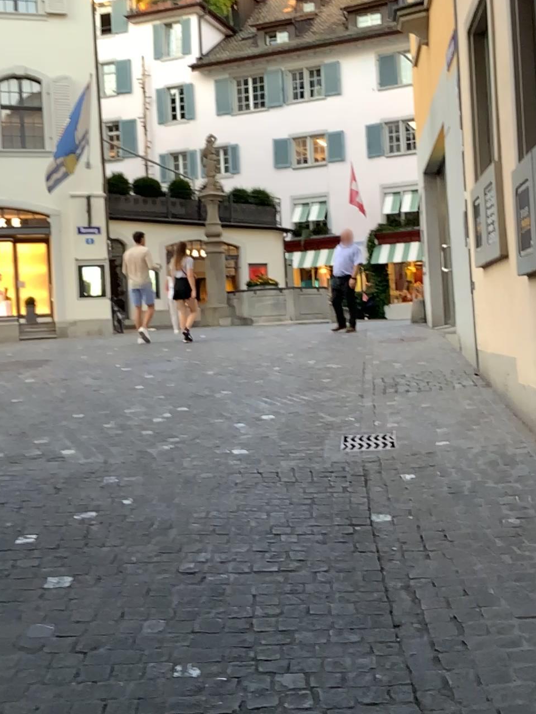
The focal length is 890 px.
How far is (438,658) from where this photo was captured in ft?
9.61

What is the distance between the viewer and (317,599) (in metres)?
3.47

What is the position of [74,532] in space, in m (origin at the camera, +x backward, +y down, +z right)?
(-4.27, 0.81, -0.89)

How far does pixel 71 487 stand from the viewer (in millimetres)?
5017

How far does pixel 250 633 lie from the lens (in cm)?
319

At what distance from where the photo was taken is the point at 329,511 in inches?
178

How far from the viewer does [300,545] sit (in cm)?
406

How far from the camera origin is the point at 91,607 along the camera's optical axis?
11.3 ft

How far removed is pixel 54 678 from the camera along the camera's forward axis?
2.91 meters

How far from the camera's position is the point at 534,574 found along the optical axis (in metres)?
3.54
